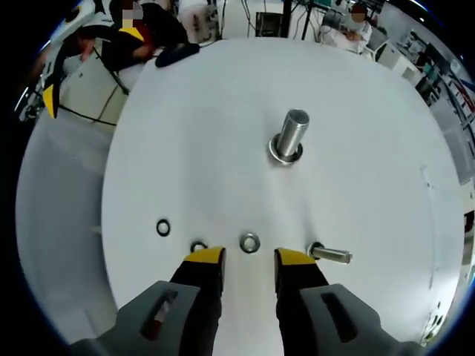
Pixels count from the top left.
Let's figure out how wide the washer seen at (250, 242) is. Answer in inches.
About 0.7 in, judging by the image.
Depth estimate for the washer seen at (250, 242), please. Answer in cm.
Depth: 14.0 cm.
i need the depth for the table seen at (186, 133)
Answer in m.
Maybe 0.181 m.
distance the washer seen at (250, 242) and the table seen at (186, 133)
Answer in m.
Close to 0.145 m.
